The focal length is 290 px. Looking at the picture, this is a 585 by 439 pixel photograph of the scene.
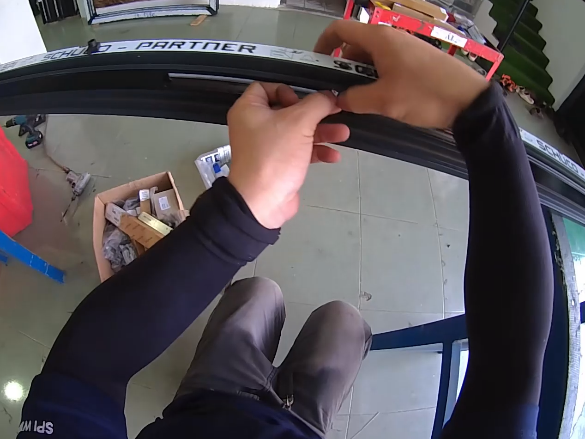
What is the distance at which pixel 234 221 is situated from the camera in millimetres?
185

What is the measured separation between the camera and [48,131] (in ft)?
3.790

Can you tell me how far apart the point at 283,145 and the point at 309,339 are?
531 millimetres

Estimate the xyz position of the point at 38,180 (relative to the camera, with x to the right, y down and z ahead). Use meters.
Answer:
(-1.282, -0.196, 1.004)

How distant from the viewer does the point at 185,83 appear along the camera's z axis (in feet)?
0.824

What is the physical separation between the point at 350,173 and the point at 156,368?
112.4 cm

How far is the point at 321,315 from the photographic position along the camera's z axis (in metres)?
0.658

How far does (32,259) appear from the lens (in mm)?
655

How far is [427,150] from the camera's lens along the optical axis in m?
0.280

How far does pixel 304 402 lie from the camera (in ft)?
1.636

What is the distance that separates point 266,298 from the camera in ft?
2.226

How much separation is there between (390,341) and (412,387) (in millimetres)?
435

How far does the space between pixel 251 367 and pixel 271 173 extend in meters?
0.488

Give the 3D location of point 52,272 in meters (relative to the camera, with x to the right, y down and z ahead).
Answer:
(-0.885, 0.201, 0.765)

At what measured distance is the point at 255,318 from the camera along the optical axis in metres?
0.619

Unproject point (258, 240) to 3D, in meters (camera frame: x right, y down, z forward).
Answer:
(-0.024, 0.015, 0.201)
